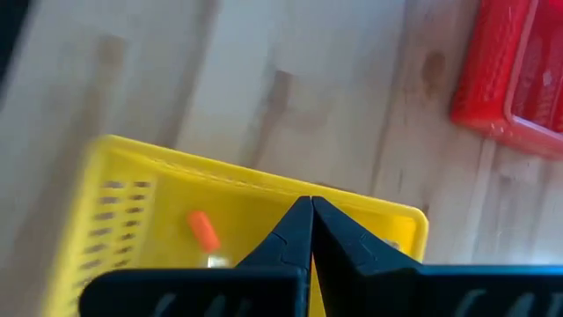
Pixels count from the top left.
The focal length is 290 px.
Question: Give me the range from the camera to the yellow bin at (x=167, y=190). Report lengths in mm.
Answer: About 165 mm

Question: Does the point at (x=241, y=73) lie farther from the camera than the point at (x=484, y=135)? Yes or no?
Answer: No

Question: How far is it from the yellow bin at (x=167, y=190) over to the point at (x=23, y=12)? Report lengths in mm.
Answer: About 123 mm

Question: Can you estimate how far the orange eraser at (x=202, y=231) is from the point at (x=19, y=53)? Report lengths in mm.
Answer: About 138 mm

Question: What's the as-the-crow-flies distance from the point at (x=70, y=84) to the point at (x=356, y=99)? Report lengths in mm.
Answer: About 170 mm

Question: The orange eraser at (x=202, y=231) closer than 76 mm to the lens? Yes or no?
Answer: No

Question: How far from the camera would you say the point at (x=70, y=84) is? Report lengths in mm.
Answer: About 157 mm

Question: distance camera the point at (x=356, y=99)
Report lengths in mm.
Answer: About 190 mm

